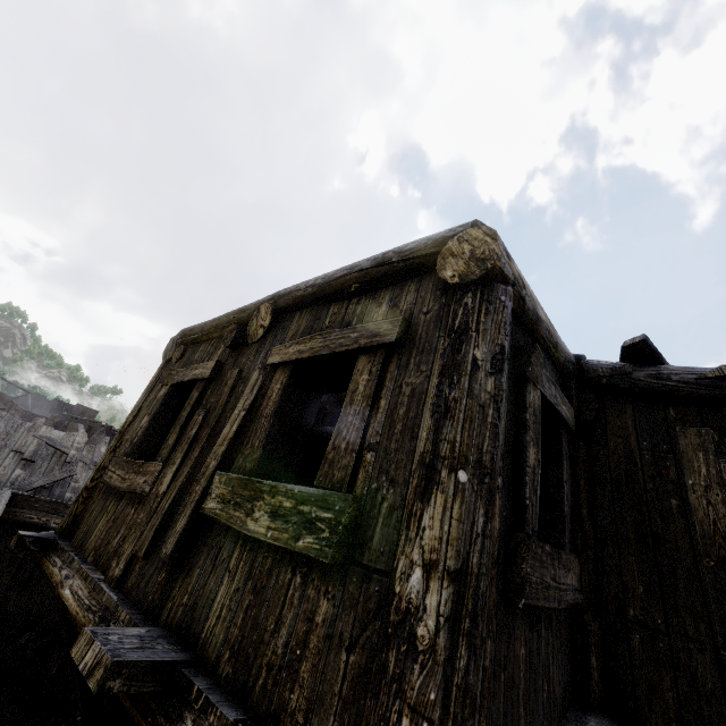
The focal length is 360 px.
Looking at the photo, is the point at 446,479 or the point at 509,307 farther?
the point at 509,307

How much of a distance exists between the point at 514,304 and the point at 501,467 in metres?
1.10

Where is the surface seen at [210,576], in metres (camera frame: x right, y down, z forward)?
(-0.94, 1.32, 2.24)

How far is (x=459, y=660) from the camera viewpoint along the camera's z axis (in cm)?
129

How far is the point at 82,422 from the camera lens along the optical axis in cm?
5725

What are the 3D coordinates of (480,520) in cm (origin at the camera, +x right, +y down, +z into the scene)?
(50, 66, 154)

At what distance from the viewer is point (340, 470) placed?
77.6 inches

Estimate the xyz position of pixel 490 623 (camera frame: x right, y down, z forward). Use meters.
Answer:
(0.56, 1.14, 1.58)

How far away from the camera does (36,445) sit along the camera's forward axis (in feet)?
44.2

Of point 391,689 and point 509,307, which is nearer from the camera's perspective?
point 391,689

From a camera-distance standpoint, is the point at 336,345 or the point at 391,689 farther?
the point at 336,345

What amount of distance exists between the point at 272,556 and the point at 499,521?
1.23 m

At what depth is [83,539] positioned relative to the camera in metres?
3.68

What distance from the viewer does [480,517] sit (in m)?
1.54

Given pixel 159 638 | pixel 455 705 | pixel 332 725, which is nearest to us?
pixel 455 705

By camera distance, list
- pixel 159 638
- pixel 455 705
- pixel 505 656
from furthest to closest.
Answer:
pixel 159 638 > pixel 505 656 > pixel 455 705

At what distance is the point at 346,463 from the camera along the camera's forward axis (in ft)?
6.48

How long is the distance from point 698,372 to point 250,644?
4044 mm

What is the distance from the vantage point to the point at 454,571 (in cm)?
141

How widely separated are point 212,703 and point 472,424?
66.8 inches

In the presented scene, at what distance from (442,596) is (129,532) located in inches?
113

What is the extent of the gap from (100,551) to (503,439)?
364 cm

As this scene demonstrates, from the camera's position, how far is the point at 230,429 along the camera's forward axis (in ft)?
9.65
